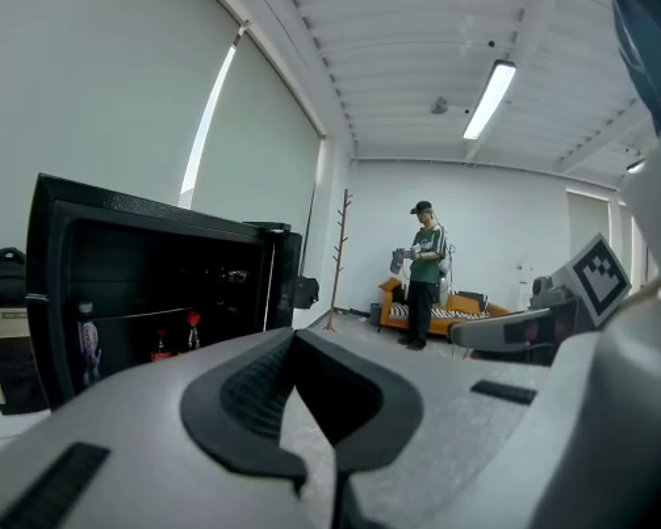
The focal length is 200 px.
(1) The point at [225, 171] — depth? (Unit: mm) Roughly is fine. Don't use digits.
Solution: one thousand twenty-five millimetres
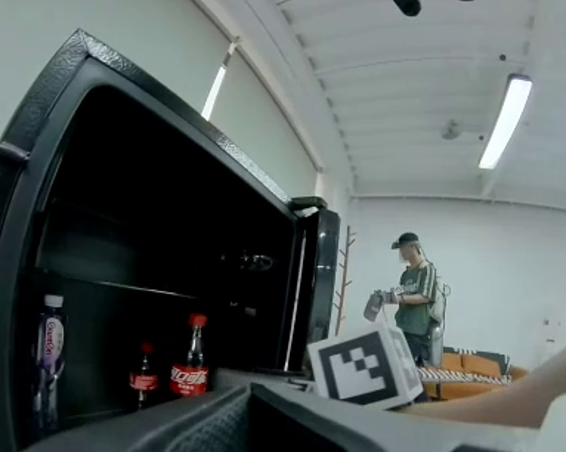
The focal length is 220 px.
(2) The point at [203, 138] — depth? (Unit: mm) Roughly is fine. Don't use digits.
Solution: two hundred eleven millimetres
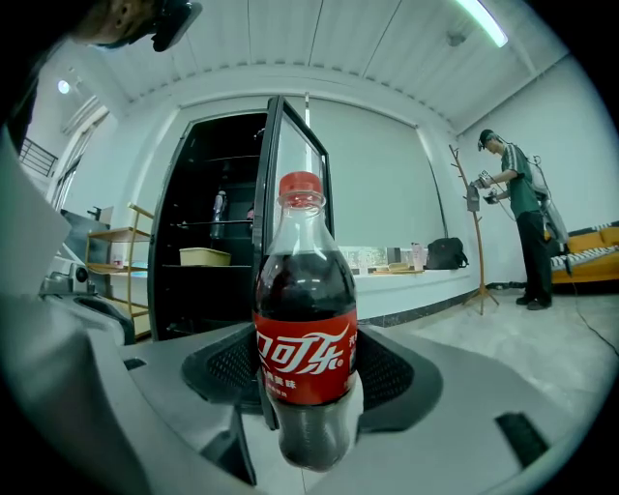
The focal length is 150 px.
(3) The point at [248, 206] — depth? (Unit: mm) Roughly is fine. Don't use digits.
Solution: six hundred seventy-six millimetres
